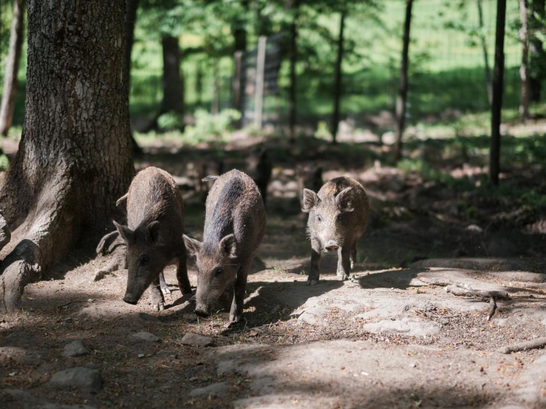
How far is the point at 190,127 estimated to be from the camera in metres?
17.7

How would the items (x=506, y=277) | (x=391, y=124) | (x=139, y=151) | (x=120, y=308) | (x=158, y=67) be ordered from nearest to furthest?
(x=120, y=308)
(x=506, y=277)
(x=139, y=151)
(x=391, y=124)
(x=158, y=67)

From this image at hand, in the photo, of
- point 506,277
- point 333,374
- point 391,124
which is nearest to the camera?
point 333,374

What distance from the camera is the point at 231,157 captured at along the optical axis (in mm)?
13961

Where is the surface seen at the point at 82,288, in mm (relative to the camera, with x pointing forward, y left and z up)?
(6106, 1956, -869)

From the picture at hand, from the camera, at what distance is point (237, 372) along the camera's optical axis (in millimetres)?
4277

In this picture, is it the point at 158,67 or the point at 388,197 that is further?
the point at 158,67

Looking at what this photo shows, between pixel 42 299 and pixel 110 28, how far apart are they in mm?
2950

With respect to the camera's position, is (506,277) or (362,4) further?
(362,4)

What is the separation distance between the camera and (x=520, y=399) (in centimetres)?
381

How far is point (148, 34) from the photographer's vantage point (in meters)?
16.8

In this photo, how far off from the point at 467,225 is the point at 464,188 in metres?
1.46

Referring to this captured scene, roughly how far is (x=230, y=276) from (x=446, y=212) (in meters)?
5.82

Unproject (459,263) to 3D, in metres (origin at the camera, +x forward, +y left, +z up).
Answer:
(7.20, -2.24, -0.71)

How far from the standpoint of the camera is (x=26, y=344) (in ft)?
15.2

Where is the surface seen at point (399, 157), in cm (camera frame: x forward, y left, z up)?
(1312, -276, 102)

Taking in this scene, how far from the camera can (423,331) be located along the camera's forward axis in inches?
195

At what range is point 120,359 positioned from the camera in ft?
14.9

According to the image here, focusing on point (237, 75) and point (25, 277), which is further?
point (237, 75)

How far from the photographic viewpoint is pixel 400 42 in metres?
19.6

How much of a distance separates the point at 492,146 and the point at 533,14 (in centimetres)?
258

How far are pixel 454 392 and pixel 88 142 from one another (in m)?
4.57

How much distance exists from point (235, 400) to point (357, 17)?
47.1 feet
